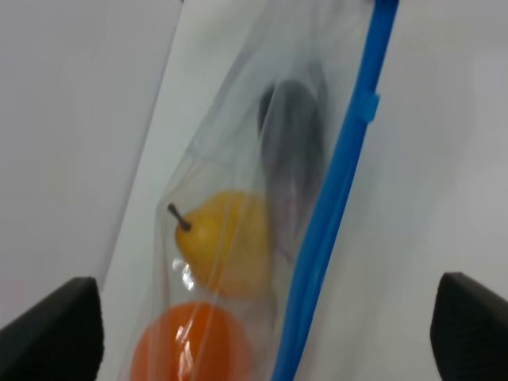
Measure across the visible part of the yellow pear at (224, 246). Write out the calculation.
True span ~ 5.9 cm
Opposite edges: (183, 255), (268, 238)
Apparent span = sqrt((268 - 183)**2 + (255 - 238)**2) = 87 px
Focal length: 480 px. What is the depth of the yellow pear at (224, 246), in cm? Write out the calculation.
Depth = focal length * true span / apparent span = 480 * 5.9 / 87 = 32.6 cm
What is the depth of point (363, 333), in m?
0.258
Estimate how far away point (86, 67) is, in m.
0.461
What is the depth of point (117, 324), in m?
0.449
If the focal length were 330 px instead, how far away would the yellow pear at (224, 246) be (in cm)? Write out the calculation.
Depth = focal length * true span / apparent span = 330 * 5.9 / 87 = 22.4 cm
